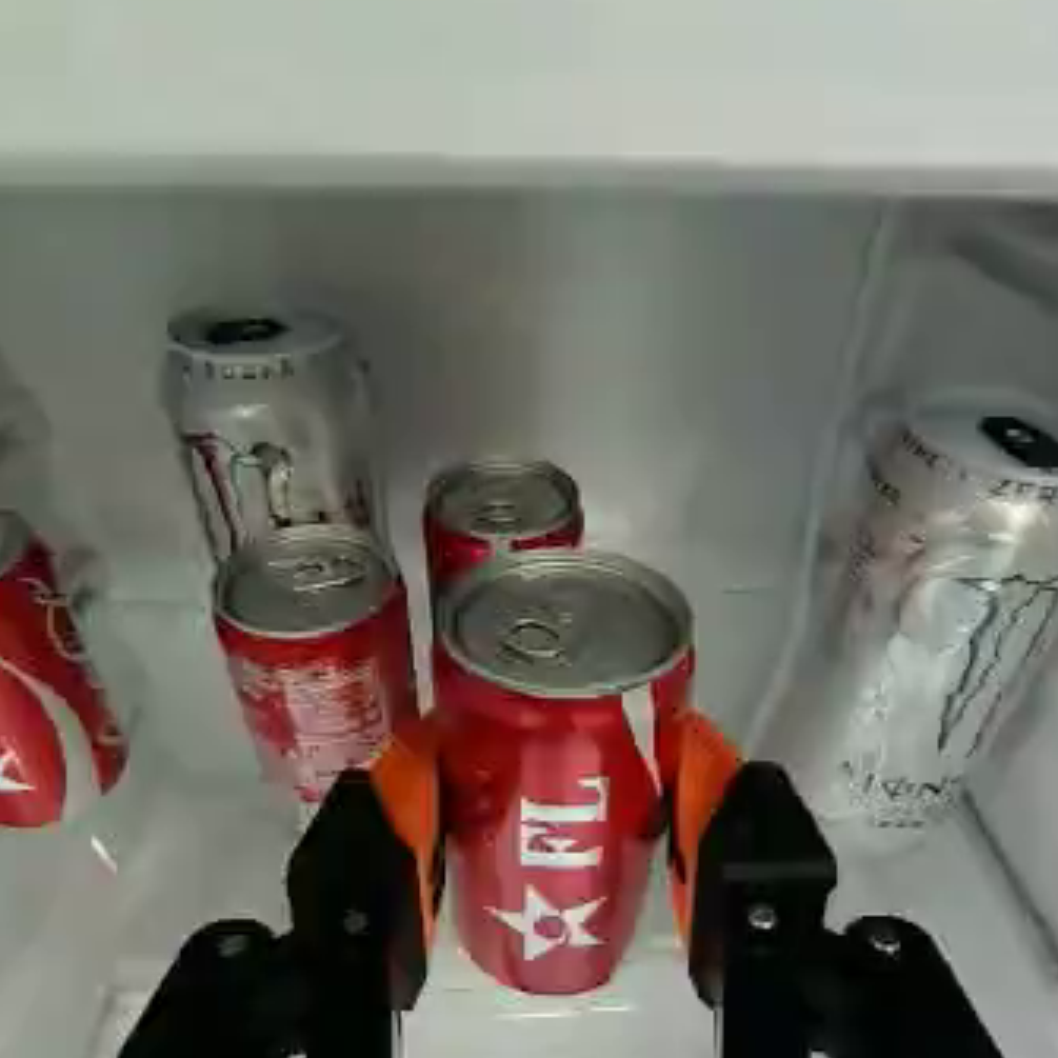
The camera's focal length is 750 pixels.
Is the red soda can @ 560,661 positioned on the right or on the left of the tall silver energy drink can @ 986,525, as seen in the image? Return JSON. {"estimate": "left"}
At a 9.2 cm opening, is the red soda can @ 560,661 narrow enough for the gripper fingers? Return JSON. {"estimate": true}
